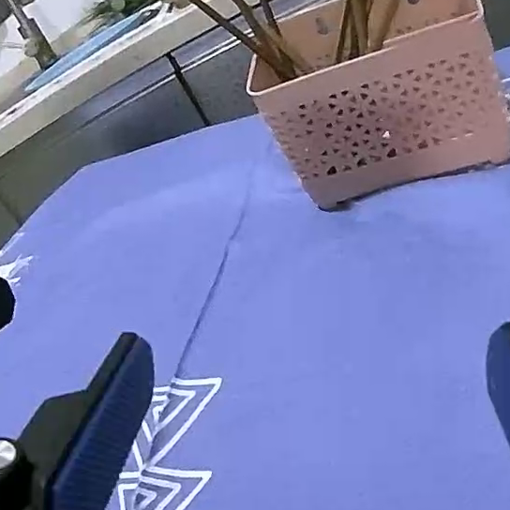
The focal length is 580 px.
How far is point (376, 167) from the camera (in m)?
0.40
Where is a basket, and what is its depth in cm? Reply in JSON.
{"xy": [415, 109], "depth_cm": 36.8}
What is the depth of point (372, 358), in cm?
29.8
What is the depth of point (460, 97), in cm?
35.9
